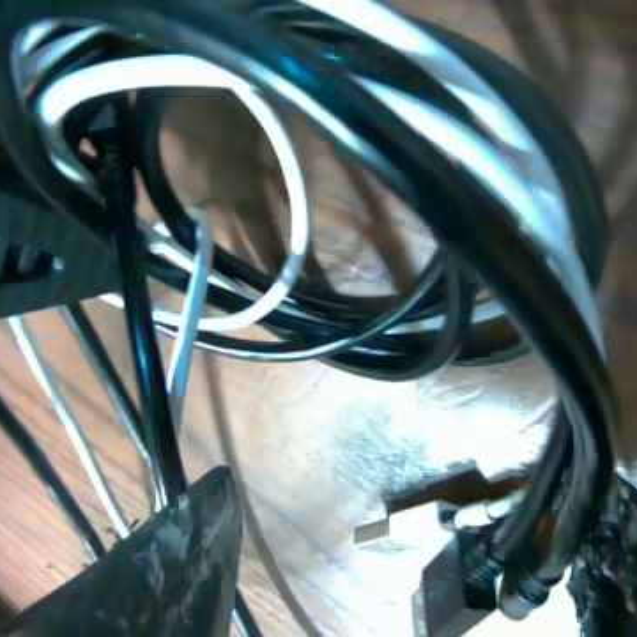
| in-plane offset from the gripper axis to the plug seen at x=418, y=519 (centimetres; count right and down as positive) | 0.7, 2.4 |
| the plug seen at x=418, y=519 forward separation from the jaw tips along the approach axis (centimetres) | 2.6 |
